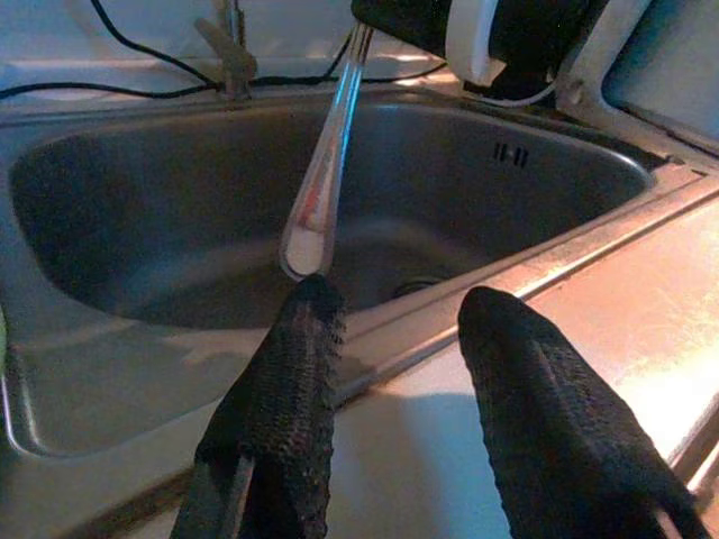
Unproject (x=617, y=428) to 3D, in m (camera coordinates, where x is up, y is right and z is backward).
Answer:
(-0.021, 0.034, -0.061)

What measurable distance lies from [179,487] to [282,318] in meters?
0.05

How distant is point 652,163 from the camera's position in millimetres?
390

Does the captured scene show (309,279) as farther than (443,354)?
No

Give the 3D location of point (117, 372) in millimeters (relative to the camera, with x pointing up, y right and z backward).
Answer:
(-29, -71, -130)

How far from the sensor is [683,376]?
0.509 feet

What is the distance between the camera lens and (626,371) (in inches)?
6.11

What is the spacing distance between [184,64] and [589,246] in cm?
44.3

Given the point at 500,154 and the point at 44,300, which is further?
the point at 500,154

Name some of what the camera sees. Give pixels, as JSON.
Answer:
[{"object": "slotted spatula", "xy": [320, 190]}]

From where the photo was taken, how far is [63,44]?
1.355ft

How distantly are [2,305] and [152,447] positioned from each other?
0.349 feet

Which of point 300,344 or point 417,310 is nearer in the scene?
point 300,344

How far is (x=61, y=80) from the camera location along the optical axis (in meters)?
0.42

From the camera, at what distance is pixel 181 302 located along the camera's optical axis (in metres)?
0.46

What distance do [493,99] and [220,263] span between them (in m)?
0.40

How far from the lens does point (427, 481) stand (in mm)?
112

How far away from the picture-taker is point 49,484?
9.7 cm
